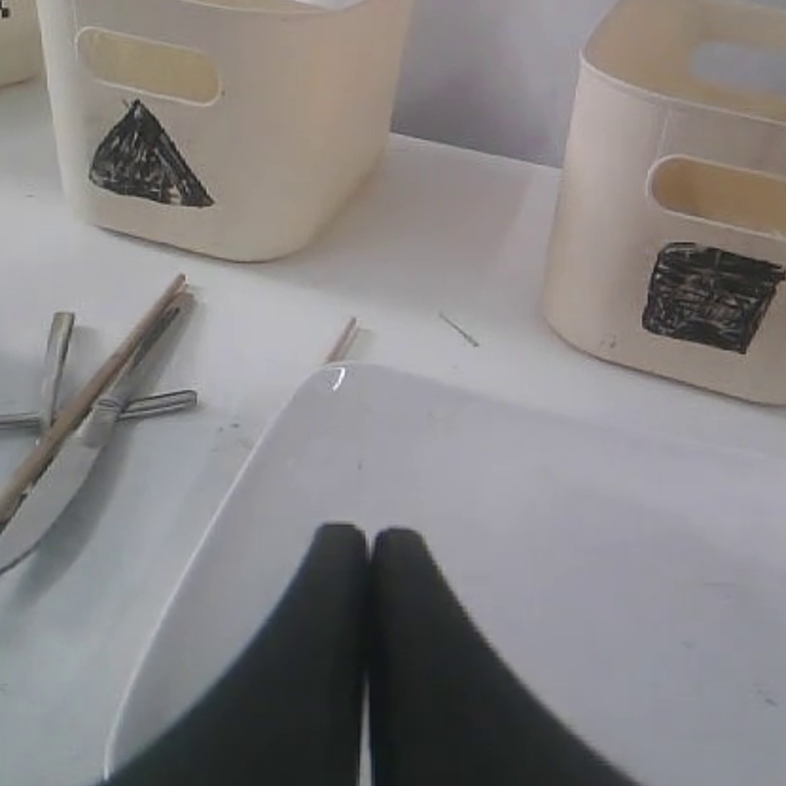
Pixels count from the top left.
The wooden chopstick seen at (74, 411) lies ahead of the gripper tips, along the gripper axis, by 26.2 cm.
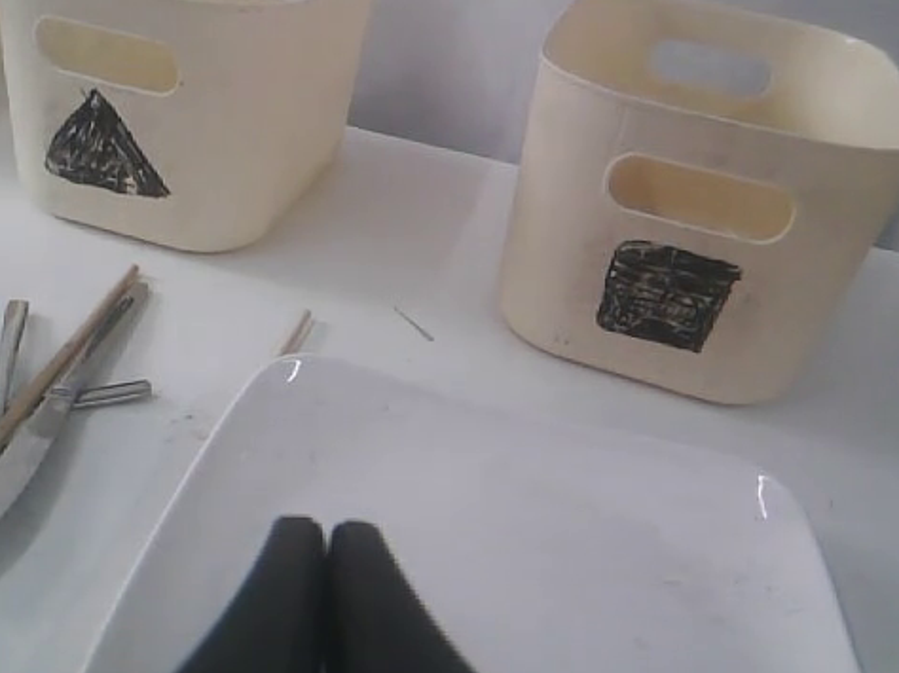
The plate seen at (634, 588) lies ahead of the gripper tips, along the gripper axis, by 19.9 cm.
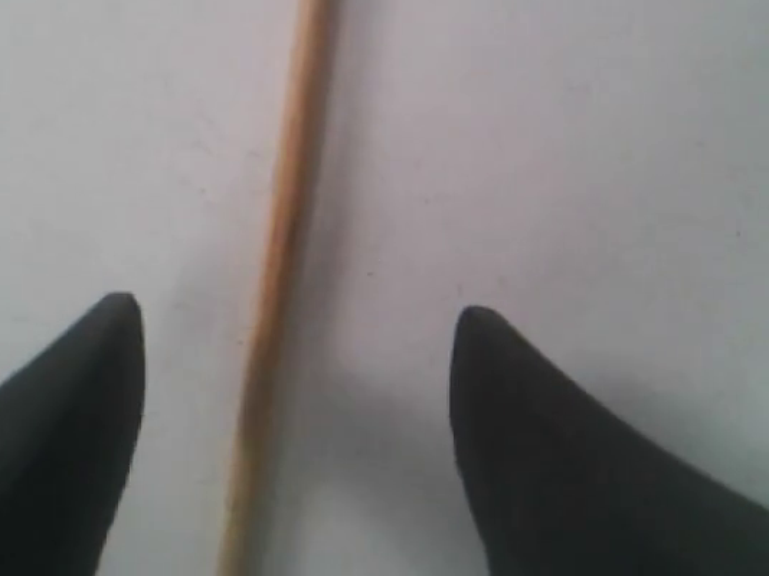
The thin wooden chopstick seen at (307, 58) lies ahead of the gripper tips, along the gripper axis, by 4.5 cm.
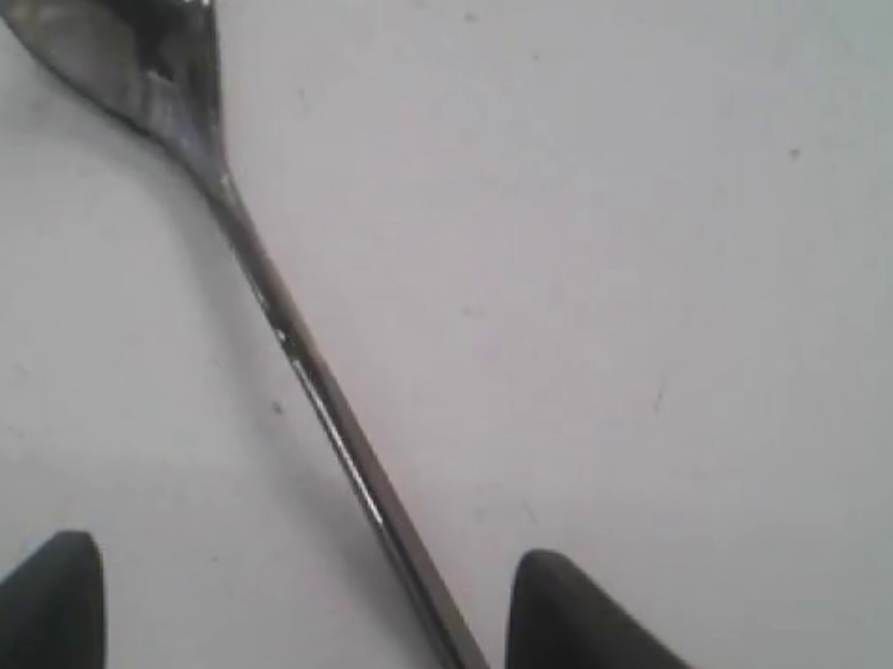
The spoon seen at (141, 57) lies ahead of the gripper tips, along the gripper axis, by 5.1 cm.
